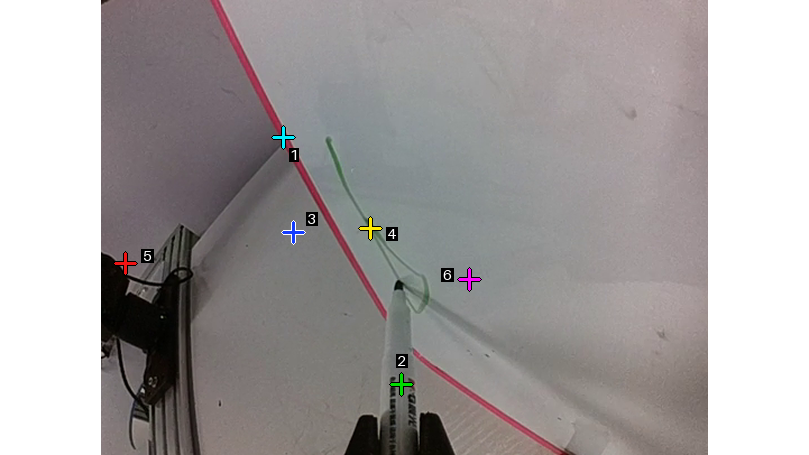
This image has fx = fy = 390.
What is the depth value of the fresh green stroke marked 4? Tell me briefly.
The depth is 0.131 metres.

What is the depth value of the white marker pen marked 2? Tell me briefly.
Somewhere near 0.099 metres.

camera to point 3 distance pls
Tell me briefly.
Maybe 0.387 metres.

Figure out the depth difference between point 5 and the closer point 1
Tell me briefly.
About 0.409 metres further away.

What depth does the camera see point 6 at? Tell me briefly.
Depth: 0.103 metres.

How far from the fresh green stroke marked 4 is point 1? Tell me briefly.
I'd say 0.049 metres.

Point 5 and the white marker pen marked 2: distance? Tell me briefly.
Just about 0.659 metres.

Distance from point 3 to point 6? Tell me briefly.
Straight line: 0.313 metres.

